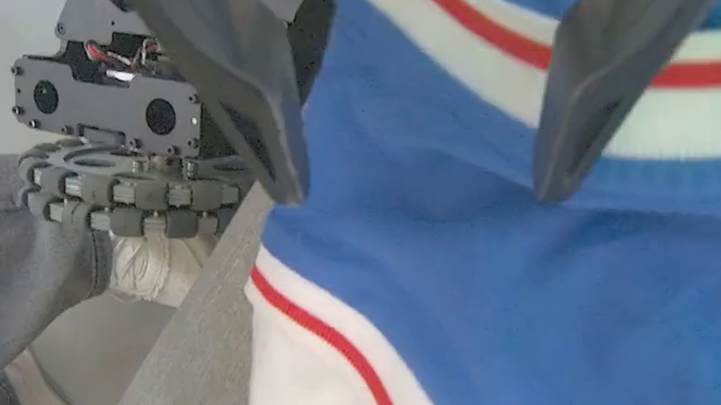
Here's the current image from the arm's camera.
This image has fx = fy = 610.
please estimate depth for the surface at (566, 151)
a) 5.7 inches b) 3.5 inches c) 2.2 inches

b)

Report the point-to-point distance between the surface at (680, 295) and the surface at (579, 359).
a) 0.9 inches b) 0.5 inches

a)

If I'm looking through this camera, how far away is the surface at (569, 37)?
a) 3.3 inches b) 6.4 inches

a)

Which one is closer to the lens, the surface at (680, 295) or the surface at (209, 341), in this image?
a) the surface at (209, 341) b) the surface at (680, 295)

b)

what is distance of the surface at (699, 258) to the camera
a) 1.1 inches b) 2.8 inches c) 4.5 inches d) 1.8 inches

c)

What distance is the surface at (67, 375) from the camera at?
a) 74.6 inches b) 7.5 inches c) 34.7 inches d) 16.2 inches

c)

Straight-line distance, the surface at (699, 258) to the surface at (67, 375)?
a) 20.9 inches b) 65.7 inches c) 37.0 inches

c)

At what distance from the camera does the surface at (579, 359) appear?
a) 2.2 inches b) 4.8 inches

b)

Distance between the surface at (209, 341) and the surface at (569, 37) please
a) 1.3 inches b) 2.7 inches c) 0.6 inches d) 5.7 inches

d)

